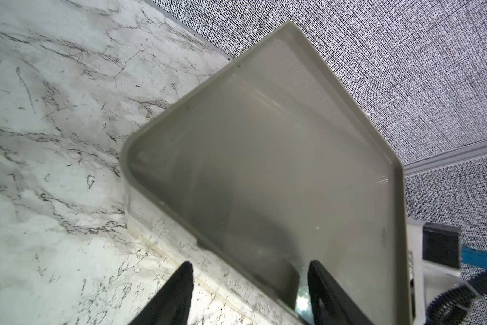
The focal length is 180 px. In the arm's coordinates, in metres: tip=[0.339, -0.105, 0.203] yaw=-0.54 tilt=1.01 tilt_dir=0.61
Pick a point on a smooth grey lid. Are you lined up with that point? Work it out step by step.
Smooth grey lid: at (263, 161)
Where the gripper would land if lowered vertically: (245, 267)
Error right in the picture ≈ 0.006 m
Error up in the picture ≈ 0.054 m
Picture right, in the arm's axes = (cos(yaw), sin(yaw)) = (cos(-0.54), sin(-0.54)) = (0.858, -0.514)
Picture up, in the arm's axes = (-sin(yaw), cos(yaw)) = (0.514, 0.858)
Move = error right * picture right + error up * picture up = 0.006 * (0.858, -0.514) + 0.054 * (0.514, 0.858) = (0.033, 0.043) m
Target = tip + move = (0.339, -0.105) + (0.033, 0.043) = (0.372, -0.062) m
Distance to move = sqrt(0.033^2 + 0.043^2) = 0.054 m
Lined up (within 0.02 m)? 0.054 >= 0.02, so no
